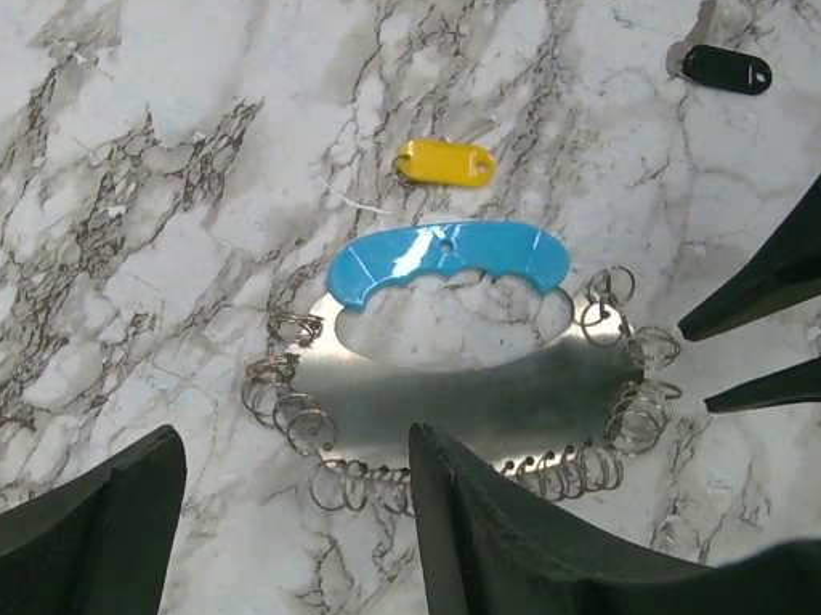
An arrow drawn on the photo from the marble at column 80, row 168 to the small yellow key at column 433, row 160 points which way horizontally, left or right? Format: JSON Answer: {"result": "right"}
Tapping the marble at column 80, row 168 on its left side as the camera sees it: will that move the marble at column 80, row 168 away from the small yellow key at column 433, row 160? Format: JSON Answer: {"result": "no"}
